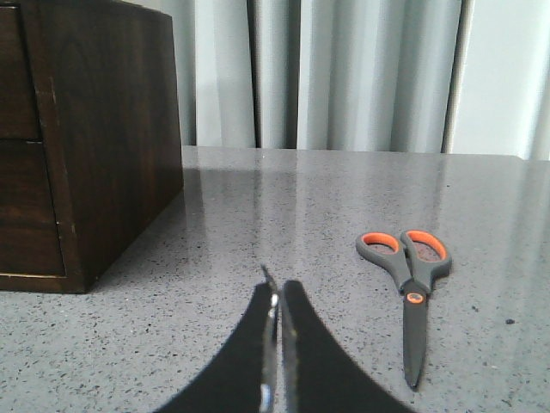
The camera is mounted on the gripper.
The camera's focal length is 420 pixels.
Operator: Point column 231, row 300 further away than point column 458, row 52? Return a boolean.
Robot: false
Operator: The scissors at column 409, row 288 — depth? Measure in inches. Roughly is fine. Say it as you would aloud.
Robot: twelve inches
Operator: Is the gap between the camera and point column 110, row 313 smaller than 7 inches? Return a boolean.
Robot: false
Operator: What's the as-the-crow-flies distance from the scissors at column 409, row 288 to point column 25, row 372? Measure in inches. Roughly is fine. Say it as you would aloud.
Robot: ten inches
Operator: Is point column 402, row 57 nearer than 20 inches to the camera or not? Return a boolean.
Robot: false
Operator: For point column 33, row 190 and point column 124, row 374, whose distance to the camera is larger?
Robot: point column 33, row 190
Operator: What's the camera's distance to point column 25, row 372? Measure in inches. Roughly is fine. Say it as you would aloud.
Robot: nine inches
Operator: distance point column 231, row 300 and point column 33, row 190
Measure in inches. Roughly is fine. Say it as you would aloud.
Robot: six inches
